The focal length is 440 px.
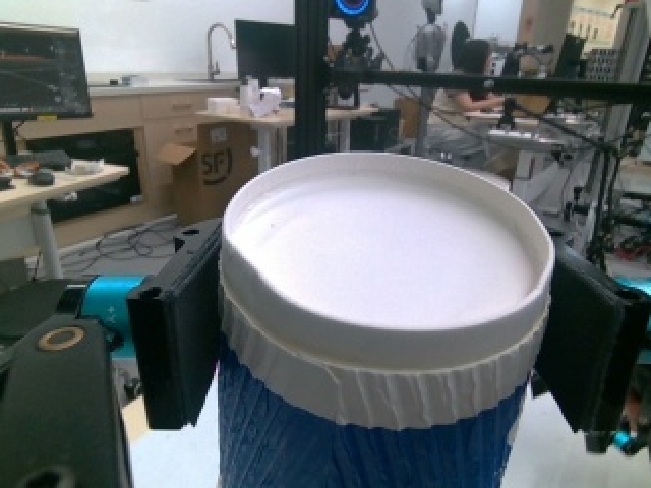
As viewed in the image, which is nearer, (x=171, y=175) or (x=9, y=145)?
(x=9, y=145)

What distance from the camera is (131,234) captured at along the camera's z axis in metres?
2.663

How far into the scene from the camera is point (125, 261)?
2.339 meters

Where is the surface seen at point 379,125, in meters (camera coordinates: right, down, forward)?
(0.521, -1.148, 4.260)

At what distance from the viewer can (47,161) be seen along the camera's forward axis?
5.141 feet

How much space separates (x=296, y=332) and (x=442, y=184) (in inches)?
2.28

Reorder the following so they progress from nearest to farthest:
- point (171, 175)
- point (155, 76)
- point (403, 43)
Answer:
point (171, 175)
point (155, 76)
point (403, 43)

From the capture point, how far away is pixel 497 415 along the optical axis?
71 mm

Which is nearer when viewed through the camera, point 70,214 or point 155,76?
point 70,214

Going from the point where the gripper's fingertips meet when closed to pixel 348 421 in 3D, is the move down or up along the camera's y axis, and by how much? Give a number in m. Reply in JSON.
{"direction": "down", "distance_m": 0.019}

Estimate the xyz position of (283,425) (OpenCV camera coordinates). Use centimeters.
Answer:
(-0.7, 2.9, 7.1)

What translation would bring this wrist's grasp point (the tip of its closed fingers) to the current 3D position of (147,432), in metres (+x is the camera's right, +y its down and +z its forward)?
(-0.214, 0.208, 0.391)

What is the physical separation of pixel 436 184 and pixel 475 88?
1159 millimetres

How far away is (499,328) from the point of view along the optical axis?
0.066 metres

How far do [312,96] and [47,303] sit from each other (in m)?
0.962

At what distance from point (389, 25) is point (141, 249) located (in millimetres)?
3113

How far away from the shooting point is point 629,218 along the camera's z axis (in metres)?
2.867

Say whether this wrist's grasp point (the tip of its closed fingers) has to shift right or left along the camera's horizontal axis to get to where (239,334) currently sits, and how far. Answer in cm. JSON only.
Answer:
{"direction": "left", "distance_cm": 2.5}

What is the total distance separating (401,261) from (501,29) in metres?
4.929

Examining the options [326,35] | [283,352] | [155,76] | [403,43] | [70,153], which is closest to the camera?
[283,352]

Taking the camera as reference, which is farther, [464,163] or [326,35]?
[464,163]

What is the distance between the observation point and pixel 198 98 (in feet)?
9.702

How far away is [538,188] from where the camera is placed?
2951 mm

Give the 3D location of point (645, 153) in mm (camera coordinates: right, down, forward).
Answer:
(3570, -1009, 4861)

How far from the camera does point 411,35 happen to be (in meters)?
4.189

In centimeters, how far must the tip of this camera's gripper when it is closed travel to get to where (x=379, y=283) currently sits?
3.9

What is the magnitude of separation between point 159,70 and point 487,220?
11.566 ft
